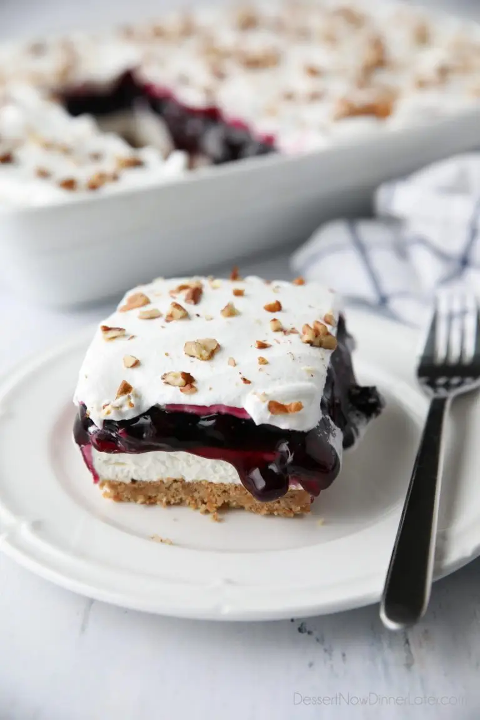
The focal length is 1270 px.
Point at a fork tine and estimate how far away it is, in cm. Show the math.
Pixel: (455, 328)
Edge pixels: (454, 364), (457, 294)
Apparent span = √((457 - 454)² + (364 - 294)²) = 70 px
Real span ≈ 2.5 cm
Depth = focal length · real span / apparent span = 1270 · 2.5 / 70 = 45.4 cm
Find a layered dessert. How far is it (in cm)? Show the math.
Pixel: (221, 394)
Edge pixels: (79, 410), (374, 388)
Apparent span = √((374 - 79)² + (410 - 388)²) = 296 px
Real span ≈ 8.8 cm
Depth = focal length · real span / apparent span = 1270 · 8.8 / 296 = 37.8 cm
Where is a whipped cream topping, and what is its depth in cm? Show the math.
Pixel: (227, 345)
Edge pixels: (82, 363), (335, 341)
Apparent span = √((335 - 82)² + (363 - 341)²) = 254 px
Real span ≈ 7.6 cm
Depth = focal length · real span / apparent span = 1270 · 7.6 / 254 = 38.0 cm
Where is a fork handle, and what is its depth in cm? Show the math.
Pixel: (417, 530)
Edge pixels: (399, 629), (440, 398)
Apparent span = √((440 - 399)² + (629 - 398)²) = 235 px
Real span ≈ 6.3 cm
Depth = focal length · real span / apparent span = 1270 · 6.3 / 235 = 34.0 cm
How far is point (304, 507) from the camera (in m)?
0.379
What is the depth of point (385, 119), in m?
0.585
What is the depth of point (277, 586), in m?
0.342
